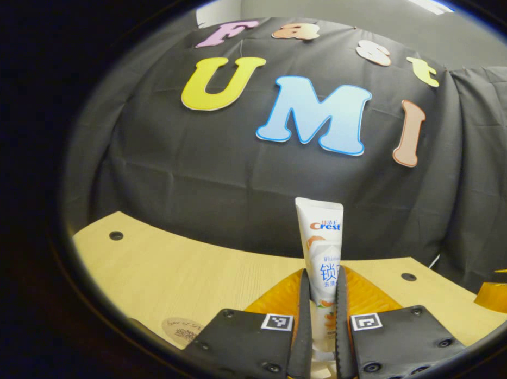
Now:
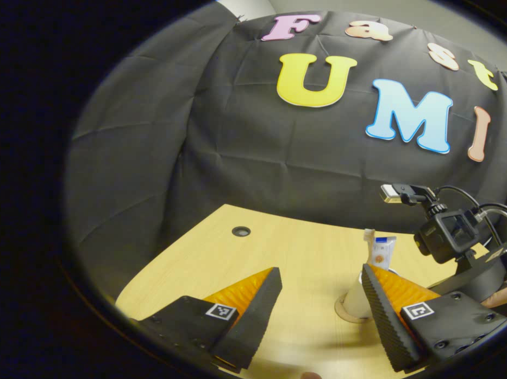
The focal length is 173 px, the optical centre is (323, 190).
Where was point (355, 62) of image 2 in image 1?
[264, 61]
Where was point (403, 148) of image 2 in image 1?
[302, 151]
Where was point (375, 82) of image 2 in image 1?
[279, 79]
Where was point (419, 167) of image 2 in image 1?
[322, 174]
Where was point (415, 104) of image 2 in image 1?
[320, 100]
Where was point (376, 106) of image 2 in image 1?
[273, 104]
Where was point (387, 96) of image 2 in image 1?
[287, 92]
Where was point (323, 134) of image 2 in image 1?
[209, 138]
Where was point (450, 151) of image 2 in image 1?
[365, 152]
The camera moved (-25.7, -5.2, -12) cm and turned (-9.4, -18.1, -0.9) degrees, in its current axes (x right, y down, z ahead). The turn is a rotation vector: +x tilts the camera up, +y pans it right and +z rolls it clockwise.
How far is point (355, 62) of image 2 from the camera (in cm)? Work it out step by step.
Same point in image 1: (264, 61)
Lens distortion: too large to triangulate
Depth by eye ≈ 61.6 cm
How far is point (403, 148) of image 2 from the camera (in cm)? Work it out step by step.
Same point in image 1: (302, 151)
Lens distortion: too large to triangulate
Depth by eye ≈ 73.3 cm
